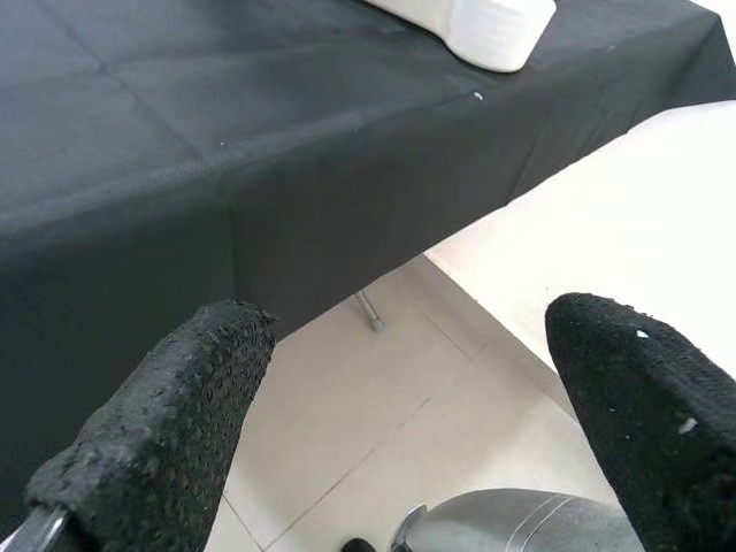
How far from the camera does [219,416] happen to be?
0.072 meters

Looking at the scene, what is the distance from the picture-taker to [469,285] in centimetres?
122.1

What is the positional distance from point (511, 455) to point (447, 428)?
0.483 ft

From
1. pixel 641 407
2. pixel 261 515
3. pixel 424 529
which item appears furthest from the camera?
pixel 261 515

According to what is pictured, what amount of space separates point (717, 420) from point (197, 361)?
0.070 metres

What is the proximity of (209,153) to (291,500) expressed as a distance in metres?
0.745

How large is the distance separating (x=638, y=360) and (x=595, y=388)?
0.012 meters

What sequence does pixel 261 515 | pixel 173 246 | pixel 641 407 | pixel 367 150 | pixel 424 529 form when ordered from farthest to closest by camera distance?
pixel 261 515 → pixel 424 529 → pixel 367 150 → pixel 173 246 → pixel 641 407

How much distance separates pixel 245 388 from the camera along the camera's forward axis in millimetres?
83

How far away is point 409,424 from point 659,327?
902mm

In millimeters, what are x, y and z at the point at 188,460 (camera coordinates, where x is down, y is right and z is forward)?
(25, -25, 63)

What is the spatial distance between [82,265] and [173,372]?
12.0 centimetres

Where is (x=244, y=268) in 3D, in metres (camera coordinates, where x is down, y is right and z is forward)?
(-0.004, -0.061, 0.224)

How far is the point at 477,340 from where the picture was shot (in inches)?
44.61

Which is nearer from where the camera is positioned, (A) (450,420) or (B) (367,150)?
(B) (367,150)

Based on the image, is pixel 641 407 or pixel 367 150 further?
pixel 367 150

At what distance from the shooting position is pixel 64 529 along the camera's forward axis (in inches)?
1.94

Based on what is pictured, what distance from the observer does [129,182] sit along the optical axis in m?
0.170

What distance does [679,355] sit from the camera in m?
0.068

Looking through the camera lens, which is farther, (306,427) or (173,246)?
(306,427)

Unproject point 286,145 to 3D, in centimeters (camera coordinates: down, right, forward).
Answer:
(-5.9, -3.9, 21.3)

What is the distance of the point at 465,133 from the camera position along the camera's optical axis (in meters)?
0.297

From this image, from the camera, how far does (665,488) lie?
65 mm
